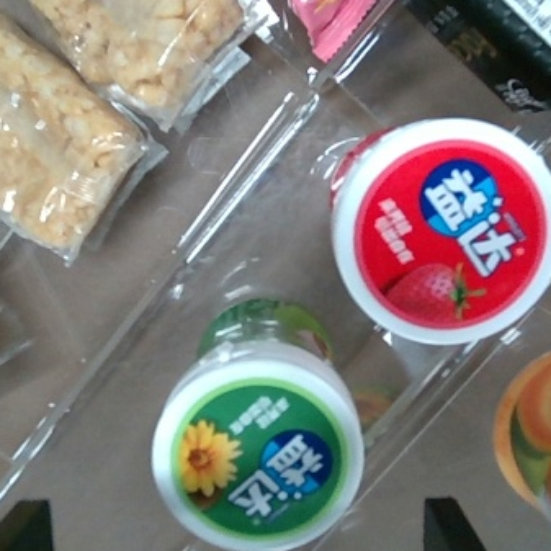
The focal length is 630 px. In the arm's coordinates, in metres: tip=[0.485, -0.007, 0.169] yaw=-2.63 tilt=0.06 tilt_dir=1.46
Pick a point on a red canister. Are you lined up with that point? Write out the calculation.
Red canister: pixel (448, 228)
Going straight down, the gripper lands at: (245, 488)
Error right in the picture ~ 0.050 m
Error up in the picture ~ 0.067 m
Picture right, in the arm's axes = (cos(yaw), sin(yaw)) = (cos(-2.63), sin(-2.63)) = (-0.872, -0.490)
Picture up, in the arm's axes = (-sin(yaw), cos(yaw)) = (0.490, -0.872)
Move = error right * picture right + error up * picture up = 0.050 * (-0.872, -0.490) + 0.067 * (0.490, -0.872) = (-0.011, -0.083) m
Goal = tip + move = (0.485, -0.007) + (-0.011, -0.083) = (0.474, -0.090) m
Length of the move = sqrt((-0.011)**2 + (-0.083)**2) = 0.084 m
Lined up (within 0.02 m)? 0.084 >= 0.02, so no
